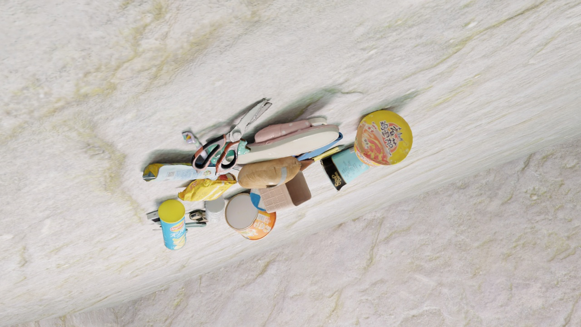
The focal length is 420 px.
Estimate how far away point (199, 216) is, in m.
1.360
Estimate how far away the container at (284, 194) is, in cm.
116.3
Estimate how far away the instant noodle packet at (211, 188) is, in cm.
108.2
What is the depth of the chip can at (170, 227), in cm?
121.6
